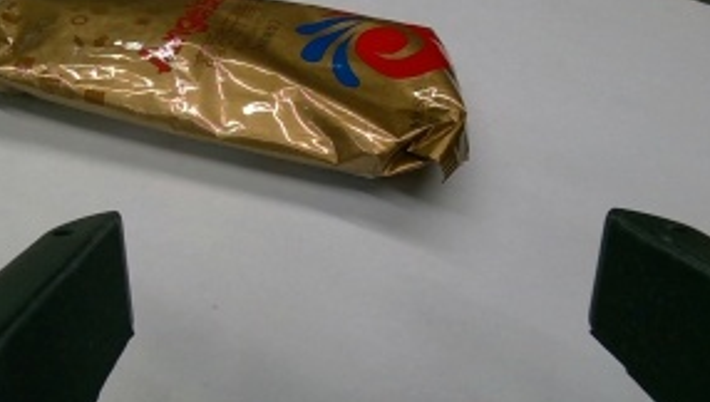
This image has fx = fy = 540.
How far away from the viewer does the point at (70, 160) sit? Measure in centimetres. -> Roughly 17.4 centimetres from the viewpoint.
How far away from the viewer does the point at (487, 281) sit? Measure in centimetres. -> Roughly 17.2 centimetres from the viewpoint.
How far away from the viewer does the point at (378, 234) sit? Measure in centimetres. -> Roughly 17.7 centimetres from the viewpoint.
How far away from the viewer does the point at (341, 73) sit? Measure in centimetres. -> Roughly 18.4 centimetres from the viewpoint.
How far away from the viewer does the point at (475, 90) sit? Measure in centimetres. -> Roughly 24.7 centimetres from the viewpoint.
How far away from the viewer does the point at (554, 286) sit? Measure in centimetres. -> Roughly 17.6 centimetres from the viewpoint.
